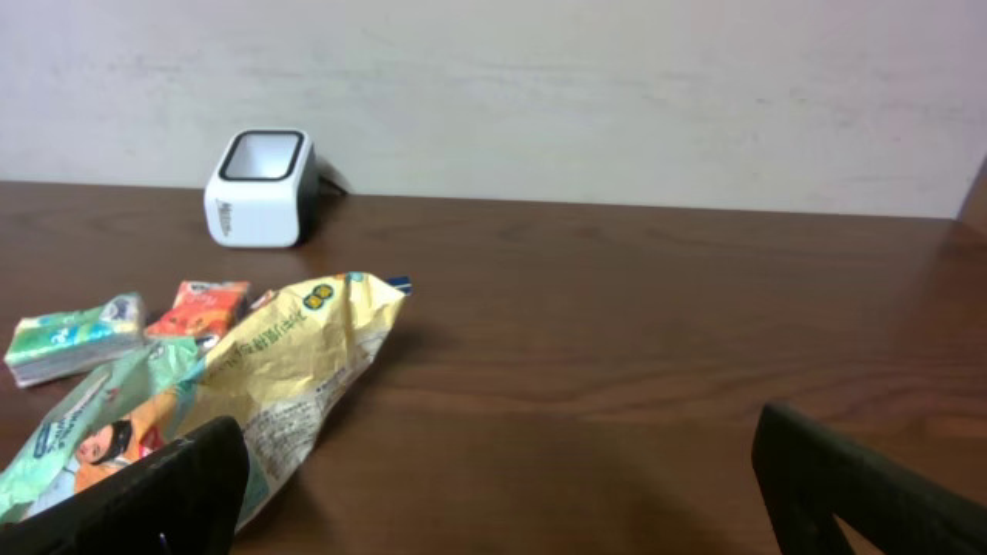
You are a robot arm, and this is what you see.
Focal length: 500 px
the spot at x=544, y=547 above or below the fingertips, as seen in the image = Below.
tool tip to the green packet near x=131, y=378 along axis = 157 millimetres.
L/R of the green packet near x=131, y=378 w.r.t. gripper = Left.
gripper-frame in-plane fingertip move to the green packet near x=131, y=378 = Left 202 millimetres; down 98 millimetres.
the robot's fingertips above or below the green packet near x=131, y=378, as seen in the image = Below.
